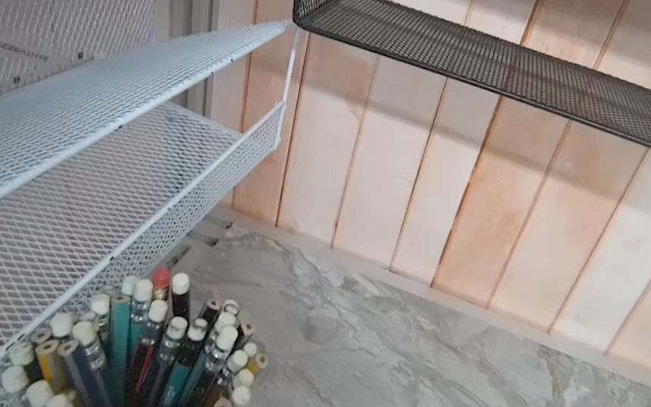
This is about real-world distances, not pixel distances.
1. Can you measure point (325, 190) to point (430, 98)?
My estimate is 0.152 meters.
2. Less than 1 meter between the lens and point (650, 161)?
yes
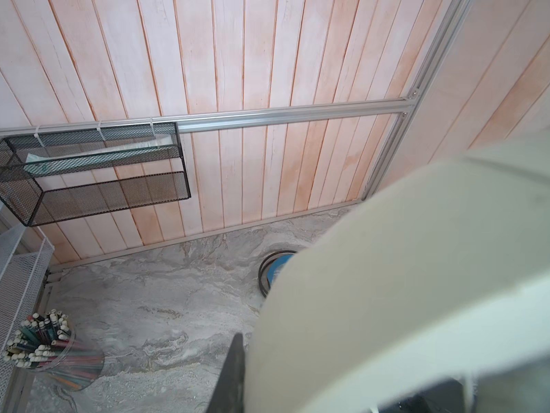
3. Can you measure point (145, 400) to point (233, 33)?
My estimate is 0.762 meters.
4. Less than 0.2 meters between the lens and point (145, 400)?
no
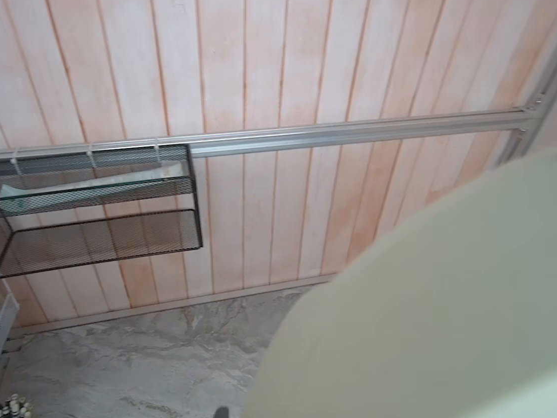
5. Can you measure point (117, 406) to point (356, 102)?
My estimate is 0.704 meters.
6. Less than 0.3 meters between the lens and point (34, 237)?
no
